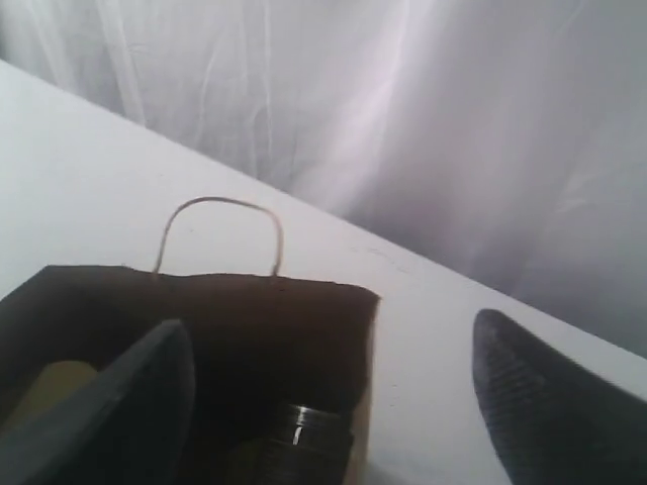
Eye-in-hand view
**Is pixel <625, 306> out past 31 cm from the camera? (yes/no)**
yes

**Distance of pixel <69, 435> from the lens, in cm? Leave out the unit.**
7.3

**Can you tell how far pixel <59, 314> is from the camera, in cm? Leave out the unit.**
31.4

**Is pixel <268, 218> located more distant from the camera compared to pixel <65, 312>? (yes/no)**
yes

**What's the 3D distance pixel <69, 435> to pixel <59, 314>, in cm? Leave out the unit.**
27.4

